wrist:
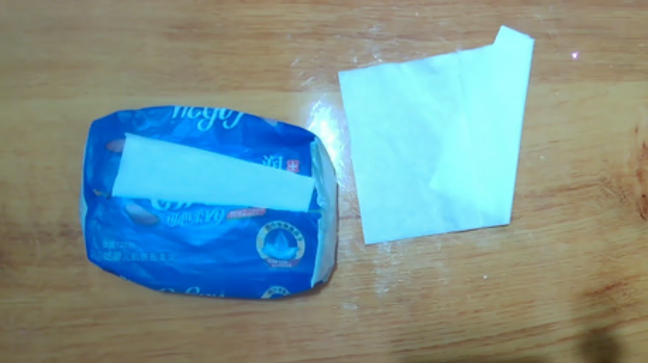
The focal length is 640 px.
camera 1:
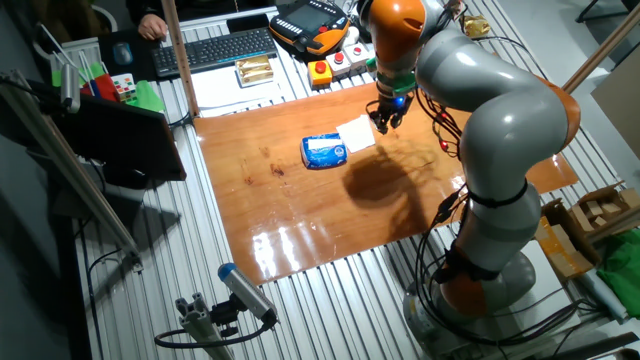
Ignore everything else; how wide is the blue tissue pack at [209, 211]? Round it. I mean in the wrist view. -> About 0.15 m across.
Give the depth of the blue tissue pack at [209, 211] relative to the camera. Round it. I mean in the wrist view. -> Around 0.39 m.
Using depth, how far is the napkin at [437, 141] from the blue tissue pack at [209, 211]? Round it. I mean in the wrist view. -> ~0.15 m
